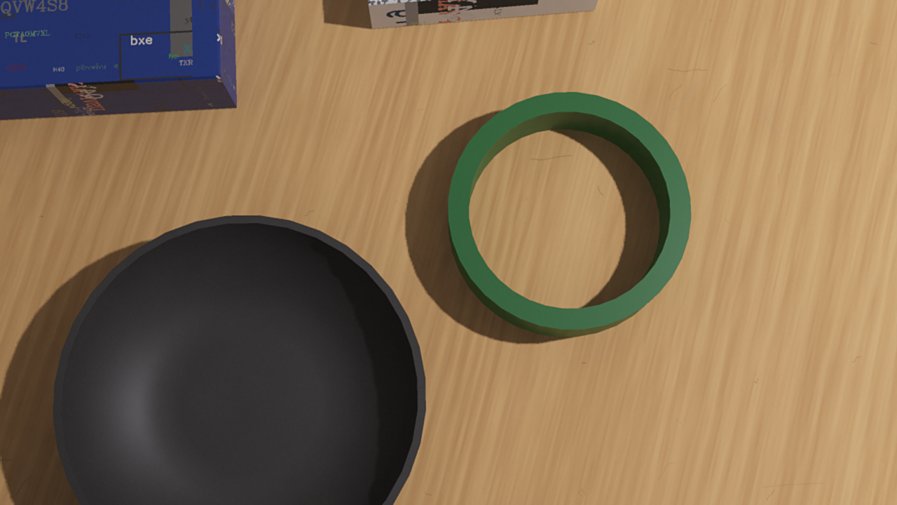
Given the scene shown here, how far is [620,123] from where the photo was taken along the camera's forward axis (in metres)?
0.474

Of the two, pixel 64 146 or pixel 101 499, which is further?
pixel 64 146

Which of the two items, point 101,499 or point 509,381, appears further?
point 509,381

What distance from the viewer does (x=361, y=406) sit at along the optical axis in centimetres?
47.1

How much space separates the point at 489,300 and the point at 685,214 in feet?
0.265

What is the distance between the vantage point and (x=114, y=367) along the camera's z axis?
46.7cm

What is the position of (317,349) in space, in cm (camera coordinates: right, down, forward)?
(-5.1, 3.7, 47.7)

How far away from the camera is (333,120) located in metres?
0.498

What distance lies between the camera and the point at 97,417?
0.460 metres

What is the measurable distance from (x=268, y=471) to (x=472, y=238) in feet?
0.384

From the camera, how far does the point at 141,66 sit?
18.20 inches

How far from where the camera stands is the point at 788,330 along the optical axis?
1.585 ft

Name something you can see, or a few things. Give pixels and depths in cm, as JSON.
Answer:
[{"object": "bowl", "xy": [240, 374], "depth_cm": 47.6}]

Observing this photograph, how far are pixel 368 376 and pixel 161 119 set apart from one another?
0.134 m

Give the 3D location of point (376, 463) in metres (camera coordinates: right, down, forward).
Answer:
(-0.027, 0.078, 0.458)

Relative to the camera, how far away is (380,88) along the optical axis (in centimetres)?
50.1

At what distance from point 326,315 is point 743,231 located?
167 mm
